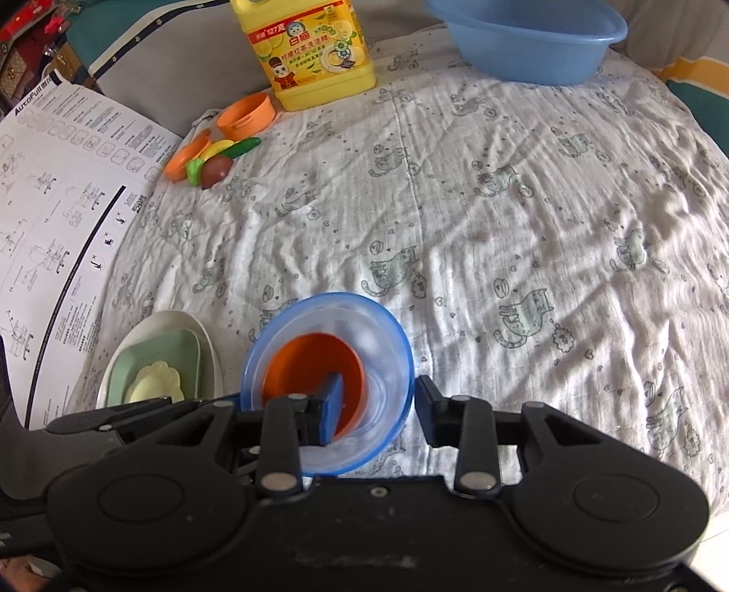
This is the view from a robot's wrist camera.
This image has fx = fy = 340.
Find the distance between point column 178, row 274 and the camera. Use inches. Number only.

13.0

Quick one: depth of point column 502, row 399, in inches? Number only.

7.3

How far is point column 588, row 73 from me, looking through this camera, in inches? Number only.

11.6

